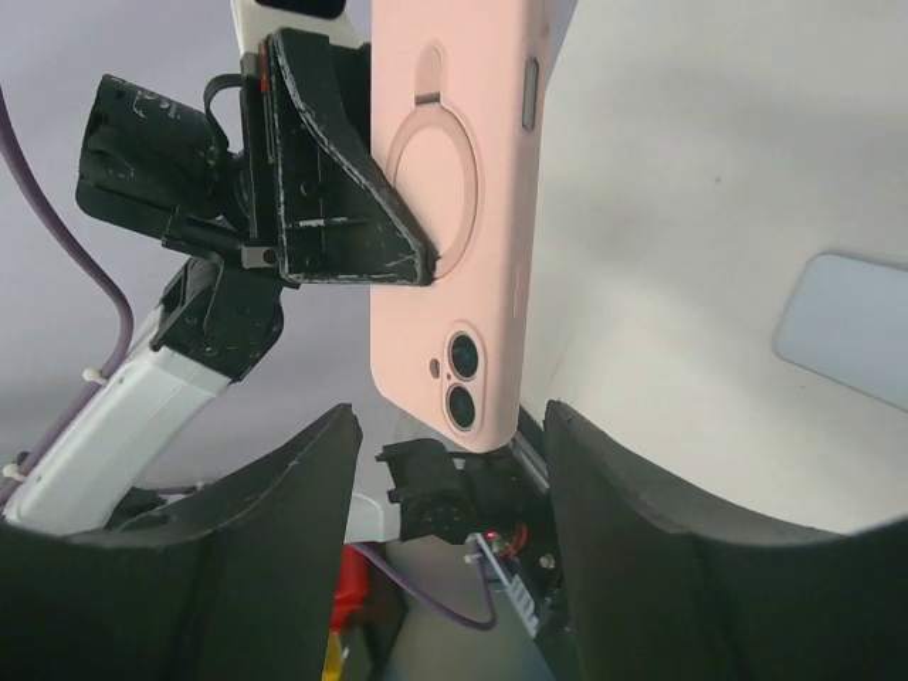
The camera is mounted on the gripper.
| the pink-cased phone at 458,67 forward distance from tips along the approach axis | 8 cm |
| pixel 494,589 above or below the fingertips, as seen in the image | below |
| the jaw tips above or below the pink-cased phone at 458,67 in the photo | below |
